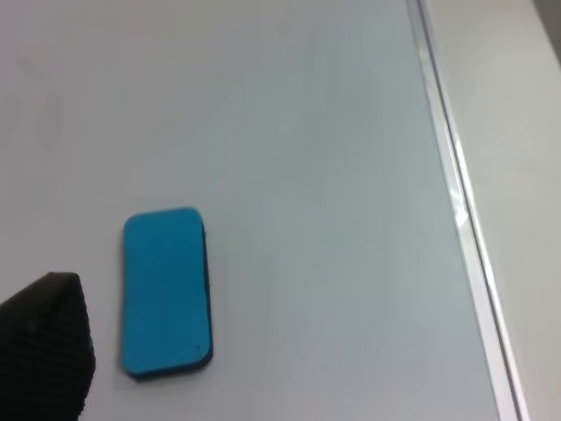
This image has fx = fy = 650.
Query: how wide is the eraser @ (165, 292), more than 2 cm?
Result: yes
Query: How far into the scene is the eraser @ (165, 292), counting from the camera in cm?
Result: 44.0 cm
